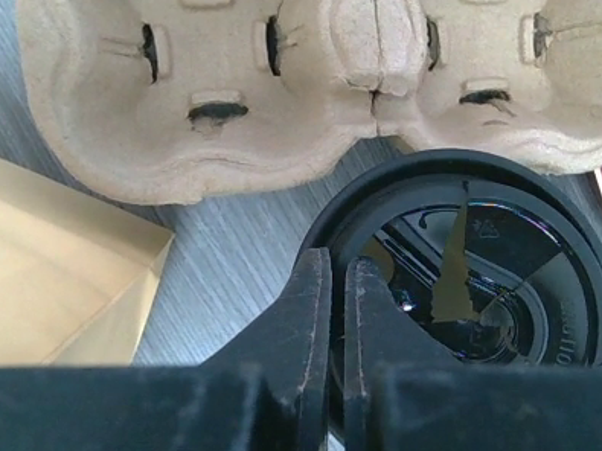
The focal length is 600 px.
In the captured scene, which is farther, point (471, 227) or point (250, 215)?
point (250, 215)

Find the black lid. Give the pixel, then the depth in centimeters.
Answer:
(485, 275), 15.2 centimeters

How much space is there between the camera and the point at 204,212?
0.260 m

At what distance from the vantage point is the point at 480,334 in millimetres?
152

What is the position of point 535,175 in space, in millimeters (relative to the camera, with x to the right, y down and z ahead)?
(62, -13, 153)

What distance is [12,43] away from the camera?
0.241 m

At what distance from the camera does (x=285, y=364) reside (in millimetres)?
81

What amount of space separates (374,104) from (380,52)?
0.059 ft

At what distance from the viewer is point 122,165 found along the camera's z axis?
19.3 centimetres

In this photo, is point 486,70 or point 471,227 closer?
point 471,227

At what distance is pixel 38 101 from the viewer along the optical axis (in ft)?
0.602

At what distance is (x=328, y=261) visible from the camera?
0.134 metres

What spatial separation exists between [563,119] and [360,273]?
0.133m

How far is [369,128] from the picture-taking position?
194 mm

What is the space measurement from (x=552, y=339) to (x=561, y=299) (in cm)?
1.1

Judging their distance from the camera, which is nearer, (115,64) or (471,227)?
(471,227)

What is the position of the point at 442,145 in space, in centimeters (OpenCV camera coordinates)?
(4.8, -2.7, 19.6)

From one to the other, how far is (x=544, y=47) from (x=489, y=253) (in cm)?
12.2
